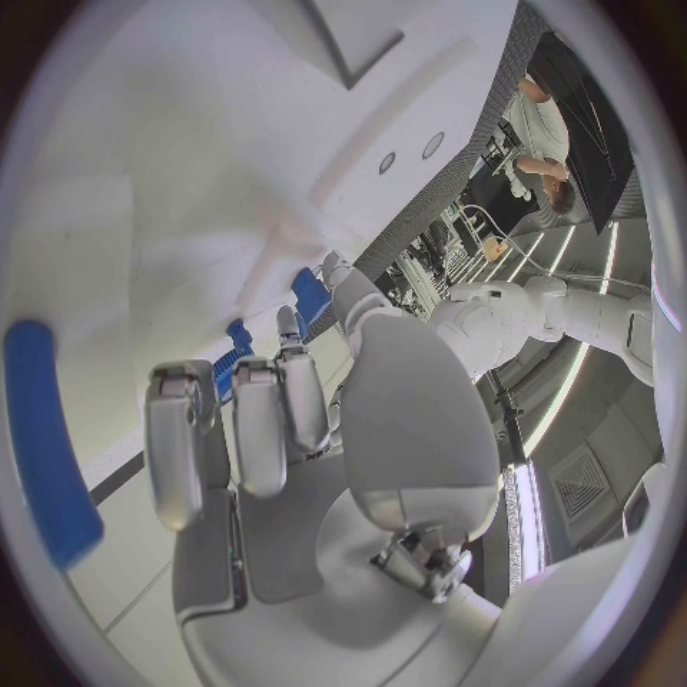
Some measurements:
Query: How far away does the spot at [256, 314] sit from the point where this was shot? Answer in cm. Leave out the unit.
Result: 14.5
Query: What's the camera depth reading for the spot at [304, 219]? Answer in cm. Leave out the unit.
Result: 9.5
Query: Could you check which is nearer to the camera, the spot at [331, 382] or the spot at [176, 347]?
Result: spot at [176, 347]
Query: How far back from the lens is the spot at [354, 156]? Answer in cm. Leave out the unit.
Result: 7.7
